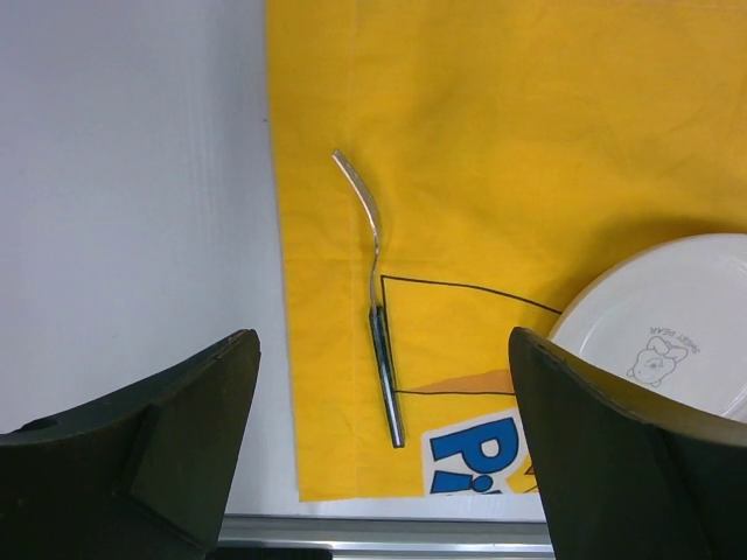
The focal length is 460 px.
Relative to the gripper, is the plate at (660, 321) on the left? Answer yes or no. no
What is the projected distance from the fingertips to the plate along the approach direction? The plate is 9.6 cm ahead.
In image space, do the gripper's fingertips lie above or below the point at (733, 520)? In the image, the gripper's fingertips are above the point at (733, 520).
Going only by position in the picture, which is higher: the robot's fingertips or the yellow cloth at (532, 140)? The yellow cloth at (532, 140) is higher in the picture.
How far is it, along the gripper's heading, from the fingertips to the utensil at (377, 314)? Something like 8.9 cm.
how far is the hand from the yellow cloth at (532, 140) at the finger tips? It's 17.0 cm.
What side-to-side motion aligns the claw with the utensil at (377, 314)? About 0.3 cm to the left.
